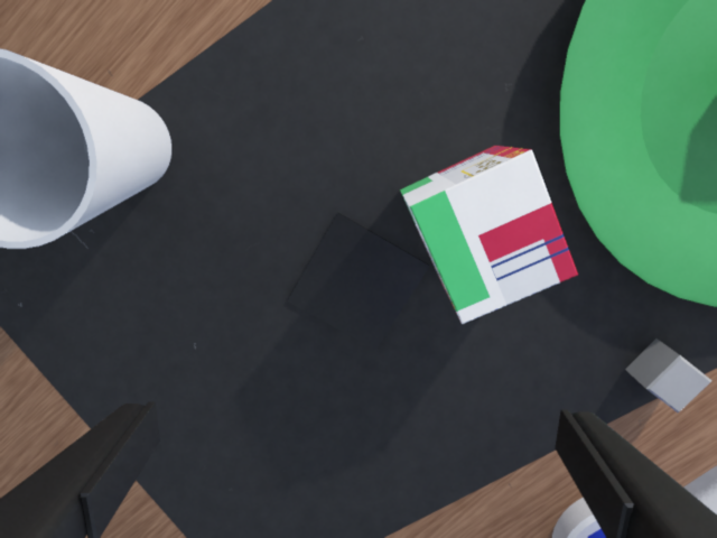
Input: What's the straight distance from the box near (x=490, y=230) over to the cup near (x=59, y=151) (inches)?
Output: The distance is about 9.7 inches.
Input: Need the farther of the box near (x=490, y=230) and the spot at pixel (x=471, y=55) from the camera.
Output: Looks like the spot at pixel (x=471, y=55).
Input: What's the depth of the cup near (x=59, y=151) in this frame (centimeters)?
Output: Roughly 29.0 centimeters from the viewpoint.
